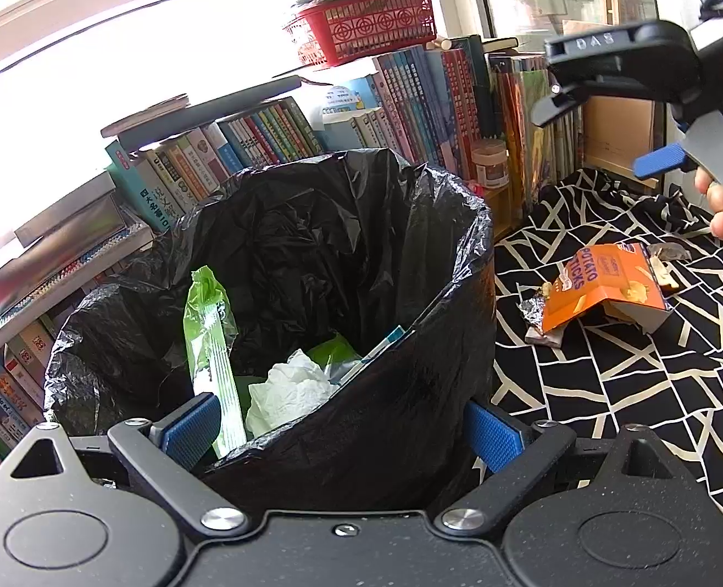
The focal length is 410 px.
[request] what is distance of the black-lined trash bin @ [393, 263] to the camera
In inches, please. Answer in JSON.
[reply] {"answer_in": 13.1}
